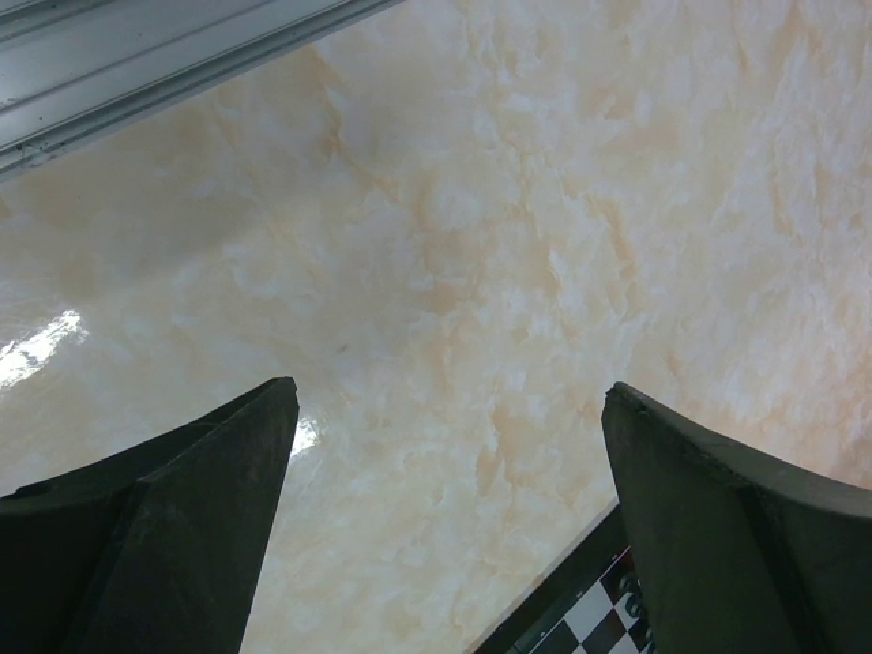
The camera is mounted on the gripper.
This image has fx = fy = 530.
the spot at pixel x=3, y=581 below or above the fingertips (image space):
Below.
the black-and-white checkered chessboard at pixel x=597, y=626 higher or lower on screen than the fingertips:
Lower.
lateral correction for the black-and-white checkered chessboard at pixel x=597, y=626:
Right.
